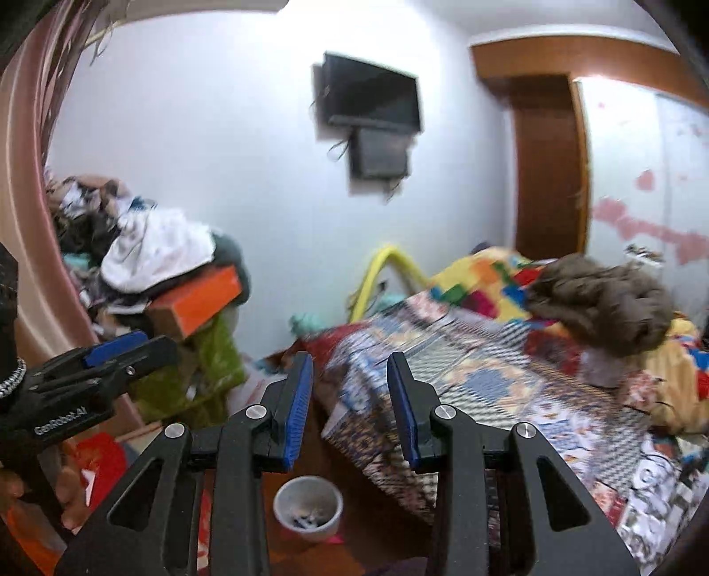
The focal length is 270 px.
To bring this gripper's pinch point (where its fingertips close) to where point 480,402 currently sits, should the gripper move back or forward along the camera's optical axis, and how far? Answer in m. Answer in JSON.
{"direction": "forward", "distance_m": 0.397}

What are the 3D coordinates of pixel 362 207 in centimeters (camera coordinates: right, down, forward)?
(9.6, -49.3, 152.4)

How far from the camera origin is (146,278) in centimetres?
61.2

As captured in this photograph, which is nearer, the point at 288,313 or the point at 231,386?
the point at 231,386

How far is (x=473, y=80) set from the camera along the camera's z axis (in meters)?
1.806

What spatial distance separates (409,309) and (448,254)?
130.0 cm

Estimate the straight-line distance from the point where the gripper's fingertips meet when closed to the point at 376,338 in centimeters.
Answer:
64.8

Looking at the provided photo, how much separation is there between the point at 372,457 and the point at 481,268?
34.07 inches

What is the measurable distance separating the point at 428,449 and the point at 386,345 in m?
0.684

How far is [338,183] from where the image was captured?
1397 millimetres

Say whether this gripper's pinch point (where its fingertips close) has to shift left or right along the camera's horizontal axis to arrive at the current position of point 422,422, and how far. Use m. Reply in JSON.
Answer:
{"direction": "right", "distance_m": 0.023}

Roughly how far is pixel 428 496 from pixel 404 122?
176.9 cm

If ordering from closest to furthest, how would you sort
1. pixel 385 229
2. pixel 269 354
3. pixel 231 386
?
pixel 231 386 → pixel 269 354 → pixel 385 229

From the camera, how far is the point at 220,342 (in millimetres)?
790

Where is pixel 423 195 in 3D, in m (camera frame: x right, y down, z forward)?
(0.550, -0.683, 1.787)

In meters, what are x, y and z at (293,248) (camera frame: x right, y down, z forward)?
(-0.264, -0.223, 1.362)

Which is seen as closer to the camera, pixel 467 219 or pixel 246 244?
pixel 246 244

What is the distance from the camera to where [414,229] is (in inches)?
71.47

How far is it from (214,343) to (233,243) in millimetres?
379

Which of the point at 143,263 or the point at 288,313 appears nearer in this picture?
the point at 143,263

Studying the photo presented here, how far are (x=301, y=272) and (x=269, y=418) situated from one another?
54.02 inches

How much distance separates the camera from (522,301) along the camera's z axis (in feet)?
2.931

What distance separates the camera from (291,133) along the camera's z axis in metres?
1.165

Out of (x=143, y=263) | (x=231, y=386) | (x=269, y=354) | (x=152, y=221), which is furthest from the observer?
(x=269, y=354)

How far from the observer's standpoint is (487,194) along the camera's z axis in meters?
2.290

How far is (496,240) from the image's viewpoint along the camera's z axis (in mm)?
2634

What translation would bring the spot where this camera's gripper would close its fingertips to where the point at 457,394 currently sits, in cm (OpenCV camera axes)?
(26.0, 19.9, 43.8)
